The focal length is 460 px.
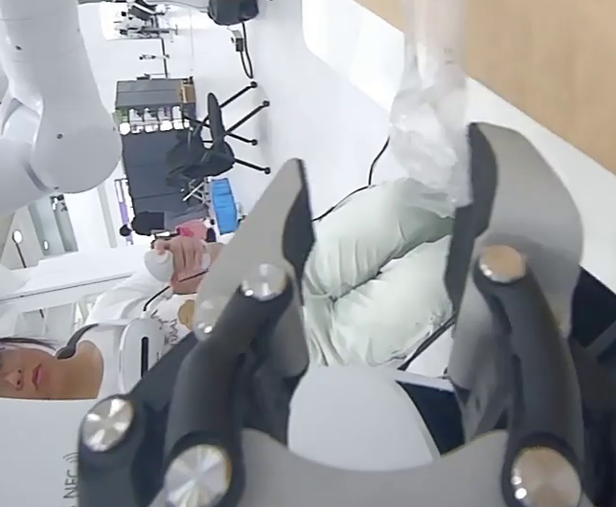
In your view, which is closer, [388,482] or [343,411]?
[388,482]

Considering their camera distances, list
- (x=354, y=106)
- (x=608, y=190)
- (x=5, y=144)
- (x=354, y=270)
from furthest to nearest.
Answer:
(x=354, y=106) → (x=354, y=270) → (x=5, y=144) → (x=608, y=190)

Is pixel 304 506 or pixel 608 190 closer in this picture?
pixel 304 506

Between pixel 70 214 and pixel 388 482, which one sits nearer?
pixel 388 482

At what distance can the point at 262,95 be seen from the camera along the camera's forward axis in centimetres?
335.6

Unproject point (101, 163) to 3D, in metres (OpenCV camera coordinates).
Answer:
(-0.240, -0.106, 0.559)

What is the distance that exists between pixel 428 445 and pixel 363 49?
0.409m

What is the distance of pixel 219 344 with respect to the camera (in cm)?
7.6

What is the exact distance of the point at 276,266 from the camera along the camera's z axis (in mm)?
84

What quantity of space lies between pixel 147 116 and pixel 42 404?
5.196m

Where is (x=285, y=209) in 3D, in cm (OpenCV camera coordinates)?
(-0.5, -0.9, 9.5)

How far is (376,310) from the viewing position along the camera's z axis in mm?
899

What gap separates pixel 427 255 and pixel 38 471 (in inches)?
26.26

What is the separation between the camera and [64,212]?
20.326 ft

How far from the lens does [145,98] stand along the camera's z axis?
5.070 meters

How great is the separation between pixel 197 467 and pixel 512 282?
0.172ft

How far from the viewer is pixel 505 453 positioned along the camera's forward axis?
6.5cm

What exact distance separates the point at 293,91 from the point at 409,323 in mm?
2166

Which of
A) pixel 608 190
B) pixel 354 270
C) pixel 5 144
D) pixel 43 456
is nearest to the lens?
pixel 608 190

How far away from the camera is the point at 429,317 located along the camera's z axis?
837mm

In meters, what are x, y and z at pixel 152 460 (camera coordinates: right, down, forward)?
(-0.022, 0.029, 0.075)

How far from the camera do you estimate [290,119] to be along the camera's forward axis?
284.0 cm

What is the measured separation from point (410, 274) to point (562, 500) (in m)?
0.808
